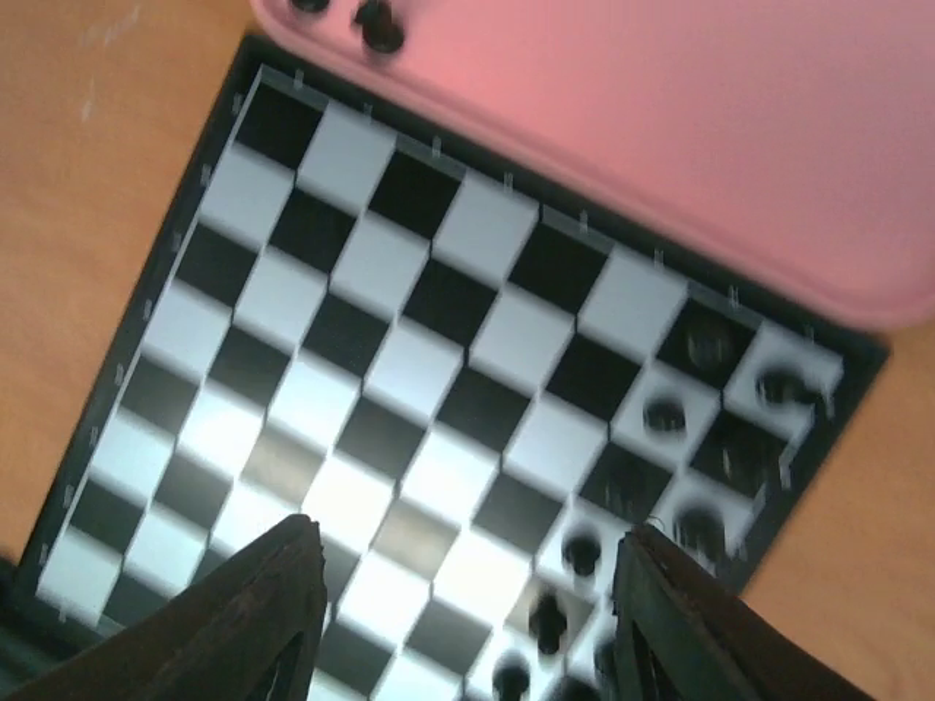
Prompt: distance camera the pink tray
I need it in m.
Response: 0.223

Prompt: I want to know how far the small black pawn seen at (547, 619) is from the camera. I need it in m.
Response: 0.232

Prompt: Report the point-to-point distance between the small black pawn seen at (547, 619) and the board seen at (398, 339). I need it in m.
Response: 0.129

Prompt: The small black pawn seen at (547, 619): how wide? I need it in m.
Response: 0.016

